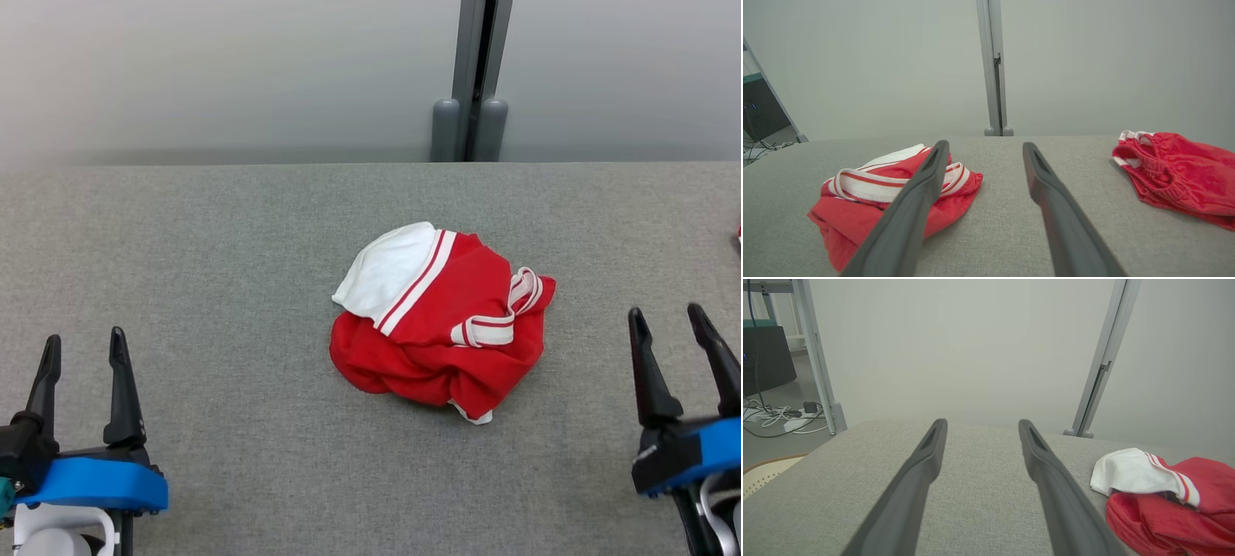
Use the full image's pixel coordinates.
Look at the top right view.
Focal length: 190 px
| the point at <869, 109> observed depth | 76 cm |
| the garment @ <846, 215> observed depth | 15 cm |
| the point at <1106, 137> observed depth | 38 cm |
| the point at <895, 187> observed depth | 17 cm |
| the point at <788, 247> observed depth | 21 cm |
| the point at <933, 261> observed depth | 19 cm |
